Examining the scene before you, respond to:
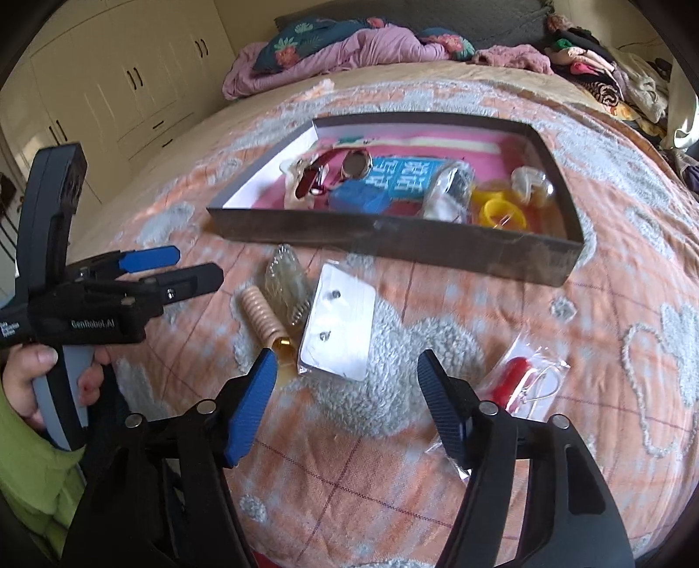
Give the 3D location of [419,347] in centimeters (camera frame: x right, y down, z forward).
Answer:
(4.2, 3.5, 15.0)

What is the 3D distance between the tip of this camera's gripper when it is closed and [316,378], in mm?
33

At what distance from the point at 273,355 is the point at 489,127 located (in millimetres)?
338

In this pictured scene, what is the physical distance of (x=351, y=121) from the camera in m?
0.324

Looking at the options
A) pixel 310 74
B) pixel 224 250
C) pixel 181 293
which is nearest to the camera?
pixel 181 293

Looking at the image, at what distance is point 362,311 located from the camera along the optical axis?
16.0 cm

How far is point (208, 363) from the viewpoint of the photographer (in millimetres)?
172

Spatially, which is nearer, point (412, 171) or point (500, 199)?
point (500, 199)

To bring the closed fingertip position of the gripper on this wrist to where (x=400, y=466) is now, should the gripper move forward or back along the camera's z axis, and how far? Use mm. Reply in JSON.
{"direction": "back", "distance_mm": 18}

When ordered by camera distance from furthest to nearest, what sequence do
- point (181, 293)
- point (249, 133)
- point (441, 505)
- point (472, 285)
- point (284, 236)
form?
1. point (249, 133)
2. point (284, 236)
3. point (472, 285)
4. point (181, 293)
5. point (441, 505)

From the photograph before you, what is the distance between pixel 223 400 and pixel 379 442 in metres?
0.084

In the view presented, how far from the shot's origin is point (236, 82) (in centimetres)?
119.4

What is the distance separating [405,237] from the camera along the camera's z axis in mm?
165

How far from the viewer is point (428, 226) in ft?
0.491

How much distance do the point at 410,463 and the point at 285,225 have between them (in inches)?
7.06

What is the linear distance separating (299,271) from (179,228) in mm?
237

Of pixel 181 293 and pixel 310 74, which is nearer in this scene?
pixel 181 293

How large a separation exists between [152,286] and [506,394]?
17.9 centimetres

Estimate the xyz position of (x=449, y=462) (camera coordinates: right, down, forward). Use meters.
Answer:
(0.051, 0.087, 0.106)

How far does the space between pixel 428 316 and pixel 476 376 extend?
0.048 metres

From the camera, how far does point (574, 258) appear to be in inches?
4.62

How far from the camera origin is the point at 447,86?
49.4cm

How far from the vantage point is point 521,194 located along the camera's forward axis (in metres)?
0.166

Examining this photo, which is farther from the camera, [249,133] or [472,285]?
[249,133]

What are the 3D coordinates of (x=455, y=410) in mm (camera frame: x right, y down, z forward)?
(34, 39, 73)

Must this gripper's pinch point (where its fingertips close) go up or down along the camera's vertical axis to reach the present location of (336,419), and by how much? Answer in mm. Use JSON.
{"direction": "down", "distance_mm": 35}

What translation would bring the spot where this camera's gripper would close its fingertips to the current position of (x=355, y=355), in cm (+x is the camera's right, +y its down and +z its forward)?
(0.4, 0.1, 1.8)
